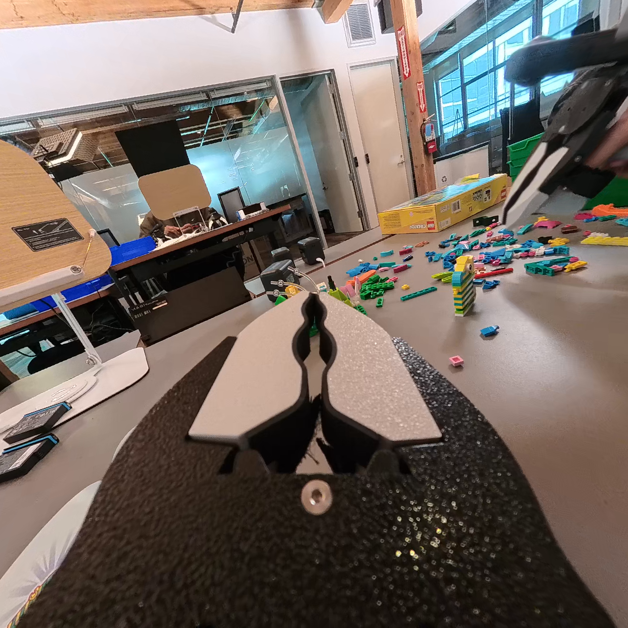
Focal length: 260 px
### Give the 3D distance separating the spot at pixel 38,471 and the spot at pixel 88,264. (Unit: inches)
Around 11.6 inches.

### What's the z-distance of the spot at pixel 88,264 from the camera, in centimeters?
Maybe 41.8 centimeters.

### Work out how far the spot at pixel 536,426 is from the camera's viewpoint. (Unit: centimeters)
Around 15.5 centimeters.

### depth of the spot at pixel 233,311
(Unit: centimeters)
53.9 centimeters, roughly.

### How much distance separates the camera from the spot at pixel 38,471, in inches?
About 10.3 inches from the camera.

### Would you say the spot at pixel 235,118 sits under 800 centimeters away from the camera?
yes

